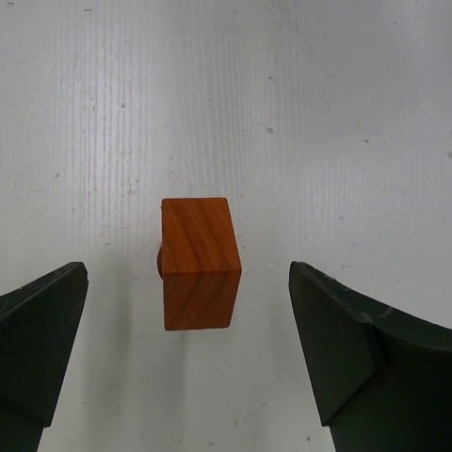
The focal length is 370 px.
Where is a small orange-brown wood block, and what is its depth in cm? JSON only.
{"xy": [200, 270], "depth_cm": 13.6}
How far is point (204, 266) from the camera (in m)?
0.137
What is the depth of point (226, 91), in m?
0.223
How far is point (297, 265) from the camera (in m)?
0.143
